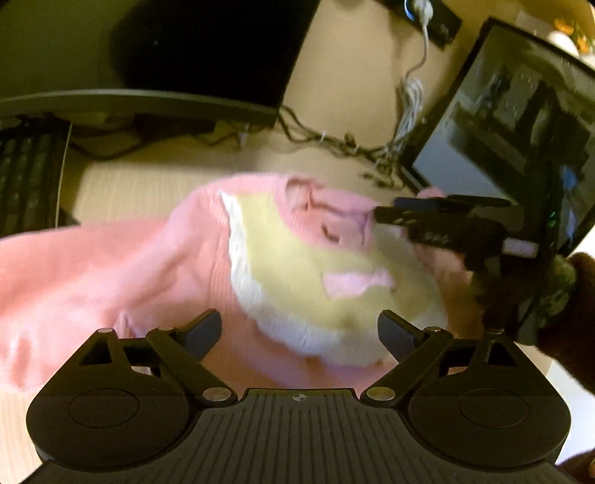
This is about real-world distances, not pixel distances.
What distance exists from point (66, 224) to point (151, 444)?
0.202m

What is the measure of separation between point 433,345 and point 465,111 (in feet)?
1.643

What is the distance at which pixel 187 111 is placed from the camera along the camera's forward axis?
177mm

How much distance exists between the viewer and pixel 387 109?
48.0 cm

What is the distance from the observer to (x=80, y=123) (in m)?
0.218

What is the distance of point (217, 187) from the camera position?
21.1 centimetres

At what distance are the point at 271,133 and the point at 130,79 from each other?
0.300 m

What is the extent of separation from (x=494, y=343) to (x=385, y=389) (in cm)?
4.7

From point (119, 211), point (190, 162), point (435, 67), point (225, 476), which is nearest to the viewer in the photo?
point (225, 476)

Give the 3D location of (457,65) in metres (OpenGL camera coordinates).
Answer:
(0.341, 0.395, -0.424)

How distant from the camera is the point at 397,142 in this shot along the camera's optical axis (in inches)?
20.54

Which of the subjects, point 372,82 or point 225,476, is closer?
point 225,476

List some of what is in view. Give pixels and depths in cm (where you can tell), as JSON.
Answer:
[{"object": "pink knit sweater", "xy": [112, 268]}, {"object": "black keyboard", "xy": [26, 175]}, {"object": "dark sleeve", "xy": [577, 300]}, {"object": "dark monitor", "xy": [208, 45], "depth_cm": 14.8}, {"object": "light wooden desk", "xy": [149, 186], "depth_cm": 23.3}]

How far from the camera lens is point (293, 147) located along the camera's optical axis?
0.421m

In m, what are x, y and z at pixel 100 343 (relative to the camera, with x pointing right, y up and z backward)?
(-0.069, -0.033, -0.075)

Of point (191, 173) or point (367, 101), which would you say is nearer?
point (191, 173)

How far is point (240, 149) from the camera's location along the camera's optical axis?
0.354 metres

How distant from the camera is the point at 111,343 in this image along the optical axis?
0.075 metres
